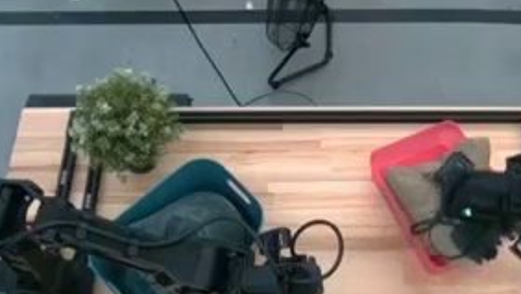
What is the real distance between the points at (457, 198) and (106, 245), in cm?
41.8
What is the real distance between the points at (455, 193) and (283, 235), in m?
0.28
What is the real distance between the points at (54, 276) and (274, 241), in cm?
34.2
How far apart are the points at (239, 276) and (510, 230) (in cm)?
36.0
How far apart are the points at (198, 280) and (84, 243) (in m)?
0.14
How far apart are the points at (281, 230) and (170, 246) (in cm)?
20.4
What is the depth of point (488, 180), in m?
0.69
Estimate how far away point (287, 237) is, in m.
0.88
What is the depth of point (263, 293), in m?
0.74
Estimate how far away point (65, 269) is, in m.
0.94
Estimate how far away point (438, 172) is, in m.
0.81
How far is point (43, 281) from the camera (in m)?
0.88
